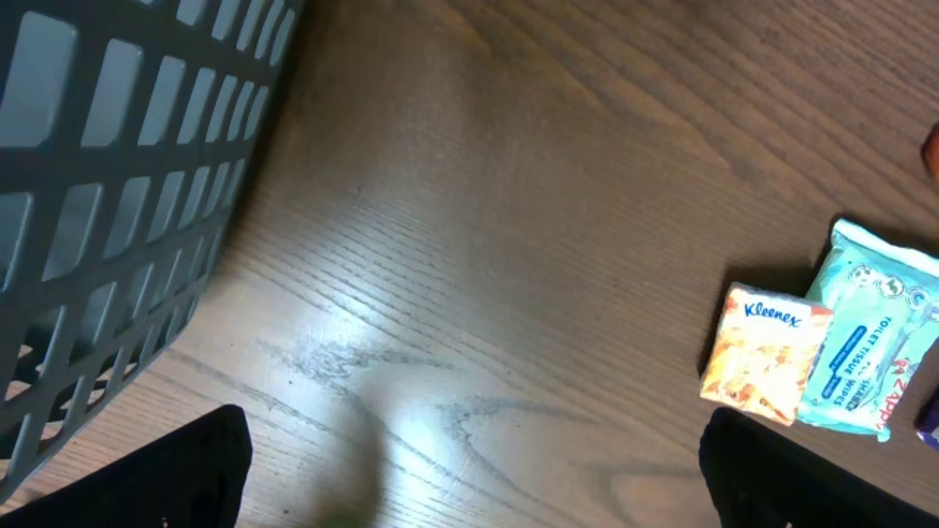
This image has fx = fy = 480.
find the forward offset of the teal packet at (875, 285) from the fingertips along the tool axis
17.4 cm.

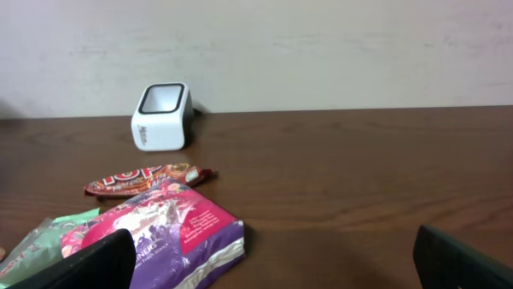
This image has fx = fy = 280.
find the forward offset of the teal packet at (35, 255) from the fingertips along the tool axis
11.6 cm.

